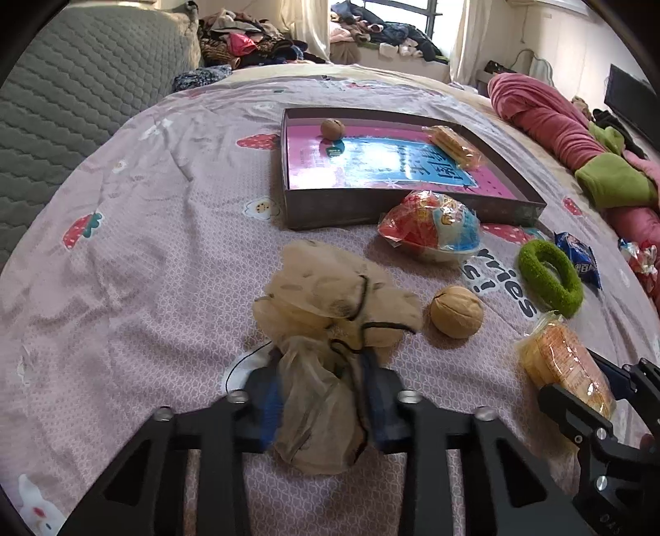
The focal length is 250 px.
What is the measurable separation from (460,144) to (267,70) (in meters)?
1.13

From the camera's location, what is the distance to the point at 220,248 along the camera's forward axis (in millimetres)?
170

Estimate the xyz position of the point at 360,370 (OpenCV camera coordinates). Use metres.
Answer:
(0.013, 0.034, 0.093)

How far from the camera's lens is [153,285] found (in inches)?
5.63

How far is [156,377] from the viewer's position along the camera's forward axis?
0.352 ft

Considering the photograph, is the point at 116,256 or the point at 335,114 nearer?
the point at 116,256

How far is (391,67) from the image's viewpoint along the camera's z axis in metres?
1.88

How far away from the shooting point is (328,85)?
0.50 m

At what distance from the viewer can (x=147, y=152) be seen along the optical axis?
0.28 metres

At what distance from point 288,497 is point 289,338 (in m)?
0.07

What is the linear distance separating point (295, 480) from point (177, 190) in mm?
259

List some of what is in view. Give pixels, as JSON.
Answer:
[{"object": "beige mesh pouch", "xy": [330, 313]}]

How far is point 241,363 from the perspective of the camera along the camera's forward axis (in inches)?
4.69

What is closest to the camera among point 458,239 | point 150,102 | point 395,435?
point 395,435

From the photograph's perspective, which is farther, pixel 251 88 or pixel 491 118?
pixel 491 118

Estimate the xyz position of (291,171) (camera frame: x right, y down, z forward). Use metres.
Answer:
(-0.035, -0.113, 0.240)

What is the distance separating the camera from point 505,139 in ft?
1.40

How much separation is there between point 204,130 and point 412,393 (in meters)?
0.42
